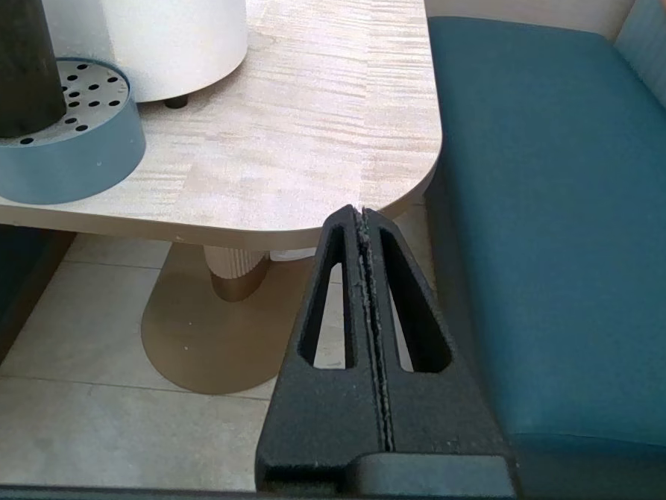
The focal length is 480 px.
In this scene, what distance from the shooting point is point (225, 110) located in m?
0.418

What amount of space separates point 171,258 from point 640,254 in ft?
3.227

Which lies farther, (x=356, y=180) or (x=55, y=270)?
(x=55, y=270)

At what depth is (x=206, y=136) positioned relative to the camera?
0.391 meters

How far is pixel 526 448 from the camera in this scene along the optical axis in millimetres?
579

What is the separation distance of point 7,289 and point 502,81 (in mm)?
1139

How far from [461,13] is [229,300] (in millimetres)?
983

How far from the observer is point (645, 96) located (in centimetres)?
104.7

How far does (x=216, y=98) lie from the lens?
0.432 meters

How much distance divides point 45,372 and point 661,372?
3.528 ft

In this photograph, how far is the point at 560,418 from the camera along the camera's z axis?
1.836 ft

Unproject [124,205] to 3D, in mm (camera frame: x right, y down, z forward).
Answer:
(-147, -31, 329)

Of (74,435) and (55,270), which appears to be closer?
(74,435)

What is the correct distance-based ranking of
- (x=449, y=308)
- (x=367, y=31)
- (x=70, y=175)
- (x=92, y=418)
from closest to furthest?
(x=70, y=175)
(x=367, y=31)
(x=449, y=308)
(x=92, y=418)

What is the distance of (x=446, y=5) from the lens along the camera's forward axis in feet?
4.236

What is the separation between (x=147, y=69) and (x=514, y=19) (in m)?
1.224

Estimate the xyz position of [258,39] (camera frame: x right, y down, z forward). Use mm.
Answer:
(-81, -229, 513)

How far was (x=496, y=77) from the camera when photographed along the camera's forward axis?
107.3 cm

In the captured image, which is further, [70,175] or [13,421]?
[13,421]

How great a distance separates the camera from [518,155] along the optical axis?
0.879 metres

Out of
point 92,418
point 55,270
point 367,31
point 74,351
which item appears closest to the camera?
point 367,31

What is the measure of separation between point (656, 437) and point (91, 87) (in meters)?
0.679

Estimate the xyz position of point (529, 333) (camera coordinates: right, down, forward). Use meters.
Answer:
(0.253, 0.108, 0.625)
